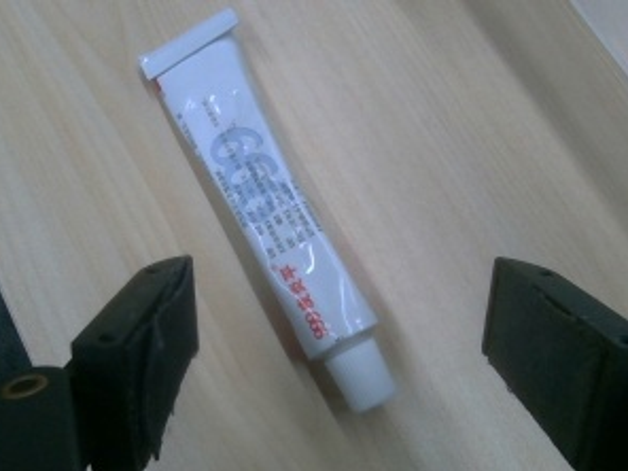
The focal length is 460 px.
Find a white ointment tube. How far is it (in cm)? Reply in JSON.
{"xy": [198, 71], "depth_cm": 14.2}
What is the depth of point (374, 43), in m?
0.16
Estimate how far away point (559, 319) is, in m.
0.08
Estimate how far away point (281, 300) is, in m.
0.12
